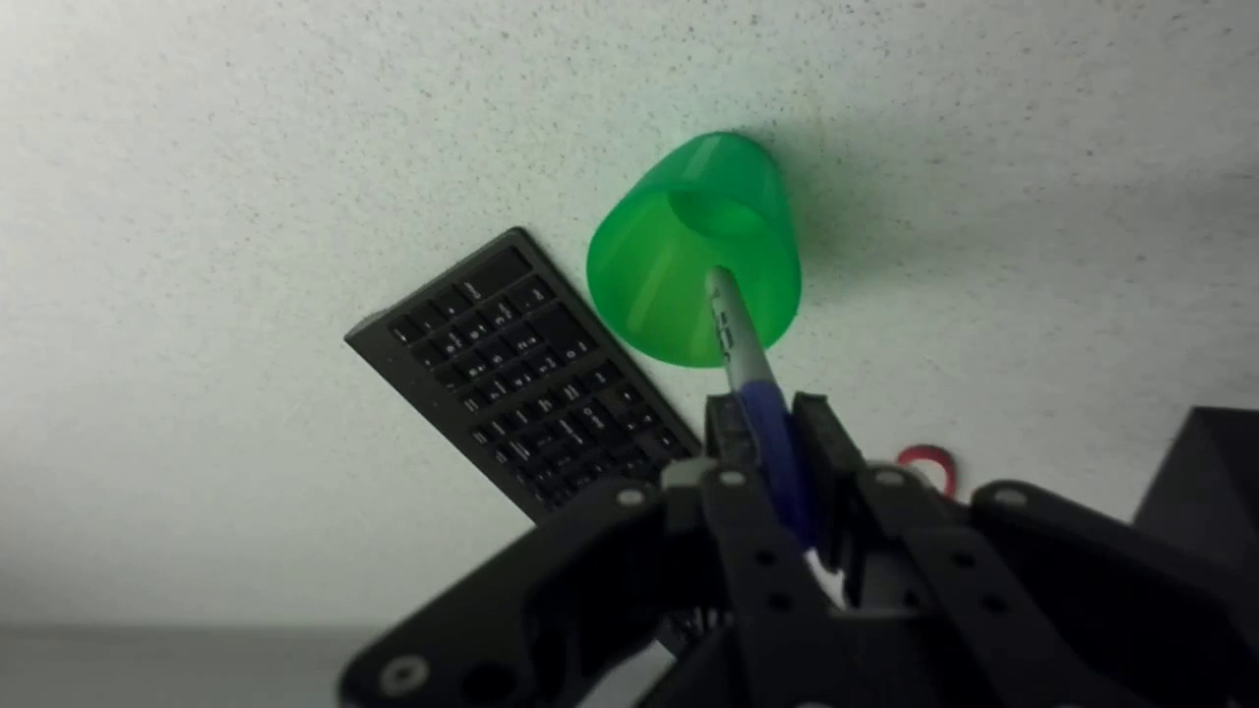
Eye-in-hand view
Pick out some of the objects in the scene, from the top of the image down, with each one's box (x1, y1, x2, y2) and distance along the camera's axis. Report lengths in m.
- green plastic cup: [586, 133, 802, 367], 0.315 m
- black keyboard: [345, 228, 700, 521], 0.407 m
- red ring: [896, 444, 957, 499], 0.398 m

